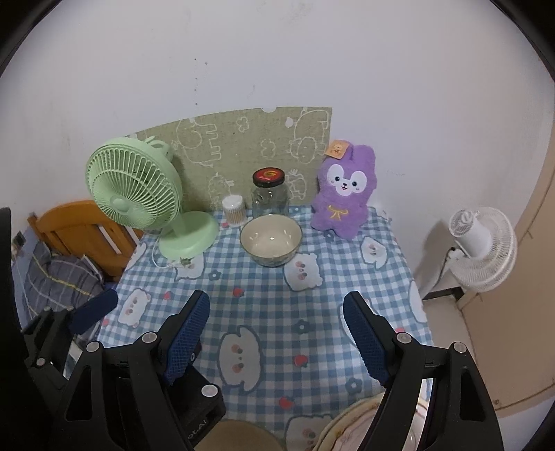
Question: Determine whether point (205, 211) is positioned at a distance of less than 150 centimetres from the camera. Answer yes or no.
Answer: yes

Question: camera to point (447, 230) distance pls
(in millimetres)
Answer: approx. 647 millimetres

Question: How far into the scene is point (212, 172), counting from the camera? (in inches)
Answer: approx. 20.7 inches

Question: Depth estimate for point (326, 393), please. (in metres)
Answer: approx. 0.268 metres

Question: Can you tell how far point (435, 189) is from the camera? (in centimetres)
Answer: approx. 52.7 centimetres

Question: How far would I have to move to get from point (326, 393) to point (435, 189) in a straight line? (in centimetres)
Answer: approx. 63.8 centimetres

